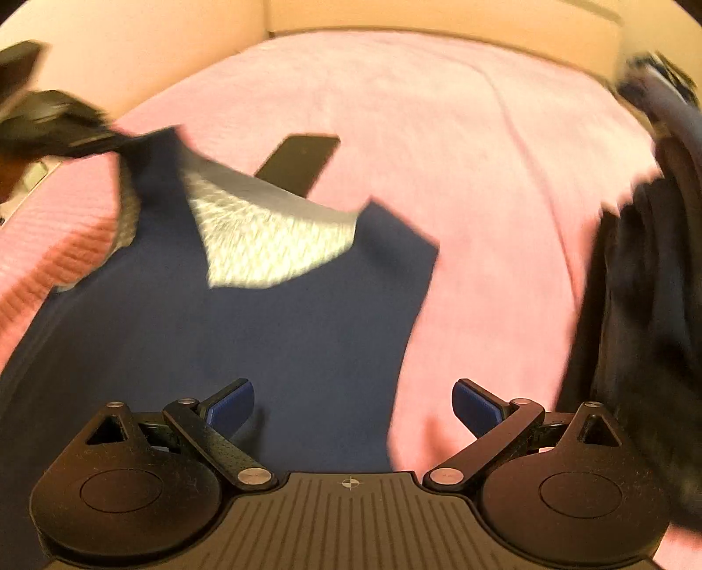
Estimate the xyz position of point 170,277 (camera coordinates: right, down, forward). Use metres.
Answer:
(-0.157, -0.021, 0.257)

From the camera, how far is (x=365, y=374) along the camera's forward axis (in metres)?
0.206

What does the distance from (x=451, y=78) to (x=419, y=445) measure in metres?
0.669

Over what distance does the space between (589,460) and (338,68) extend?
75.7 cm

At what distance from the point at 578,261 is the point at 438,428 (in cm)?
20.4

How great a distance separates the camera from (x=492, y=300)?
232mm

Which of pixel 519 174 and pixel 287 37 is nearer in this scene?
pixel 519 174

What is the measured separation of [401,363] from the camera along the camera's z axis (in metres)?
0.210

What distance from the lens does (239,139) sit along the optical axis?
1.304 feet

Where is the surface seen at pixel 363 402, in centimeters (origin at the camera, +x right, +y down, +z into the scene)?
(0.8, 6.3, 19.6)

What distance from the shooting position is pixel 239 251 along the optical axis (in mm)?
270

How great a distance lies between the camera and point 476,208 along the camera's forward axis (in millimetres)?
292

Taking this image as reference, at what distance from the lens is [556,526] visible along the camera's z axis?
0.125 ft

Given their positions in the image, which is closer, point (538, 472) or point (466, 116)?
point (538, 472)

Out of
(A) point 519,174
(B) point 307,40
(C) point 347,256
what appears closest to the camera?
(C) point 347,256

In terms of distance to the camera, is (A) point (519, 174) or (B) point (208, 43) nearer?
(A) point (519, 174)

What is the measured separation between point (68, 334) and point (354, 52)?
0.858 metres

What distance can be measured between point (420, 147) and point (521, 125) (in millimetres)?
208

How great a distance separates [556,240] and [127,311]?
39.8 cm

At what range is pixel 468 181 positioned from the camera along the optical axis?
0.317 metres

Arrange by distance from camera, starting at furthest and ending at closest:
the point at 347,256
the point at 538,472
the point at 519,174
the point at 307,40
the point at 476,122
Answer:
the point at 307,40
the point at 476,122
the point at 519,174
the point at 347,256
the point at 538,472

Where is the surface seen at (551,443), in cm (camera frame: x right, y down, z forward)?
(5.9, 4.2, 7.7)

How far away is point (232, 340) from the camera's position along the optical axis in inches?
8.83
